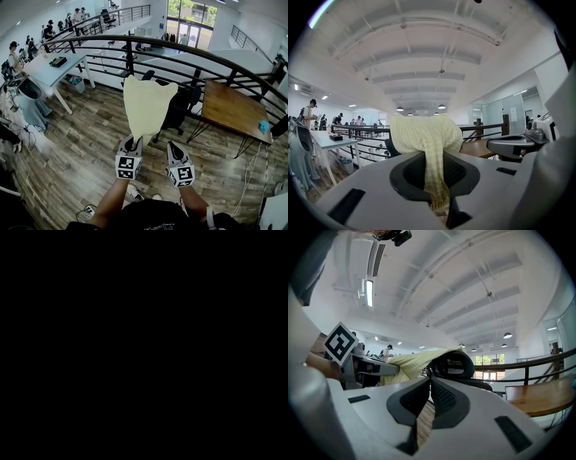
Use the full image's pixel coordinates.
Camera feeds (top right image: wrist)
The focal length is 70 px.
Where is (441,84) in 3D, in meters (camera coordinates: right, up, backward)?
(0.574, 1.934, -4.044)

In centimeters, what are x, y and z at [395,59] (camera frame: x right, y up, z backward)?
(-142.8, 220.8, -204.7)

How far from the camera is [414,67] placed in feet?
9.02

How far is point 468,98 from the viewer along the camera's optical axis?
3.52 meters

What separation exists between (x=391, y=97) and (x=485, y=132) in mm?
7363

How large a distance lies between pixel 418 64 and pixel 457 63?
1.71m

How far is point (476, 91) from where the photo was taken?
2.82 meters

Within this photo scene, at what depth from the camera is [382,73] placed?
8.875 feet

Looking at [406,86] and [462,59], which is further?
[406,86]

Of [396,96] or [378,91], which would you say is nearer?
[378,91]

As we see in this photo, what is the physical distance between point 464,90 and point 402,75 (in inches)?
143.29

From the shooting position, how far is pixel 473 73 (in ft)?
9.06

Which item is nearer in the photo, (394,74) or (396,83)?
(394,74)

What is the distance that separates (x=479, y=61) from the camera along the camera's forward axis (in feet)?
6.88

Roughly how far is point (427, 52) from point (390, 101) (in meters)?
4.59

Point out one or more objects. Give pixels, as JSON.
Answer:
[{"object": "cloth", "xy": [423, 132]}]

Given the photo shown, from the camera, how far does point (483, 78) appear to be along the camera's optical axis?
223.8 cm

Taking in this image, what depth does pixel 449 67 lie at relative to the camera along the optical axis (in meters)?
2.76
